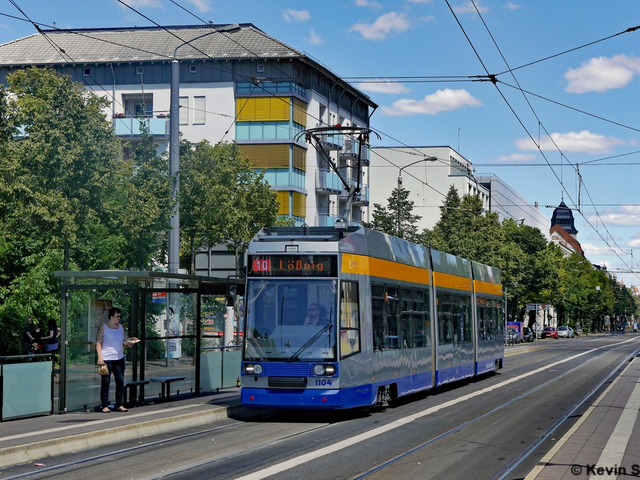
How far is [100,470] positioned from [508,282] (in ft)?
231

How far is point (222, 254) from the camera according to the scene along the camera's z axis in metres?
27.1

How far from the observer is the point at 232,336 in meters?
25.4

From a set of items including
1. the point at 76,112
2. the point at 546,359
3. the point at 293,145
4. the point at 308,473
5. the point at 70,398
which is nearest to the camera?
the point at 308,473

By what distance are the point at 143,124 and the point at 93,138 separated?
572 cm

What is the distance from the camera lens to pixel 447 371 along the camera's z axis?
68.7ft

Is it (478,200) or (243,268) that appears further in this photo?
(478,200)

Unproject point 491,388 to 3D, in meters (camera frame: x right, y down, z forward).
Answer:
(4.37, 3.78, 22.75)

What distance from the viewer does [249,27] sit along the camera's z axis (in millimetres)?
57433

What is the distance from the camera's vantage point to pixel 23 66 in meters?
54.5

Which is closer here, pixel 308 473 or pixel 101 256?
pixel 308 473

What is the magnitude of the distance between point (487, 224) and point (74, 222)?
53444 millimetres

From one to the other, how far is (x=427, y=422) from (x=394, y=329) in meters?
2.55

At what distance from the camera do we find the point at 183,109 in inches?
2188

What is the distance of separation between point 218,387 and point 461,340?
6619mm

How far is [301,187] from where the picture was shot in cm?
5390

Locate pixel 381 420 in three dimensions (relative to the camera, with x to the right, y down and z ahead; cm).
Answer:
(103, 305, 1509)

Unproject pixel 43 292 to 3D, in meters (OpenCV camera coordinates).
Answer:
(-7.93, 1.51, 25.78)

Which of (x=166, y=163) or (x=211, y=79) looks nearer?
(x=166, y=163)

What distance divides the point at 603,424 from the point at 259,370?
18.1 feet

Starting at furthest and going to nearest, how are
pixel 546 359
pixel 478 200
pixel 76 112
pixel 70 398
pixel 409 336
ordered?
pixel 478 200, pixel 546 359, pixel 76 112, pixel 409 336, pixel 70 398

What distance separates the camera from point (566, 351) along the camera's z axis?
181ft

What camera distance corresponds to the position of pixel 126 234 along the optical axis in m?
25.7
